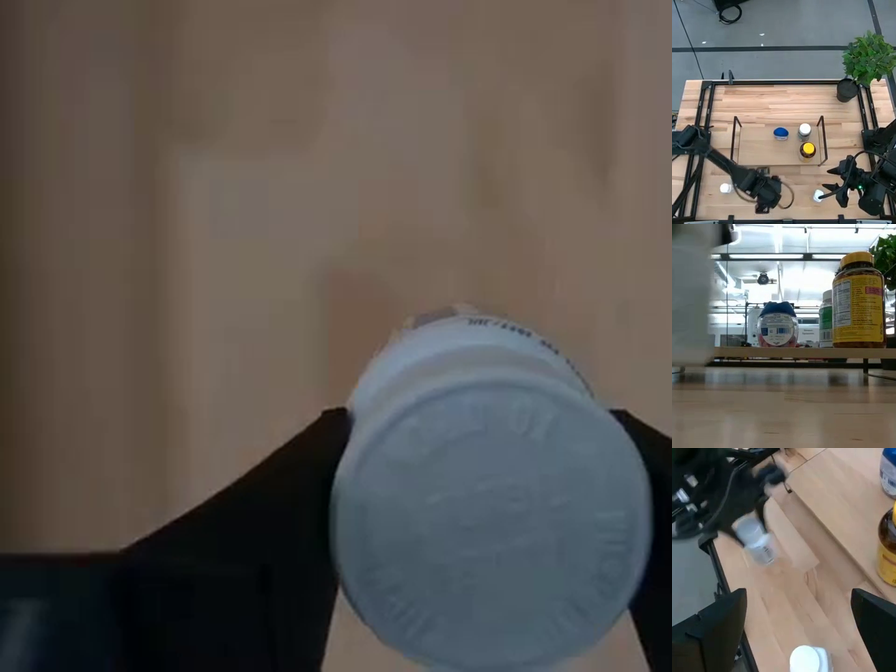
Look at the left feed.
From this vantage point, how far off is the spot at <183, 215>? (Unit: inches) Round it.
8 in

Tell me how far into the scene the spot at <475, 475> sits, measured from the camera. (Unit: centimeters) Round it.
8 cm

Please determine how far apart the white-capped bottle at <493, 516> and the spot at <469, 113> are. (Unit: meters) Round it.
0.14 m

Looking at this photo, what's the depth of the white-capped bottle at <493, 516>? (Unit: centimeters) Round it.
8 cm

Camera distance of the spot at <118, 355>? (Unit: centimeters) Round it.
20 cm

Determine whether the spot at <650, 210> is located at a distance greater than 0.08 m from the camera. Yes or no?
yes

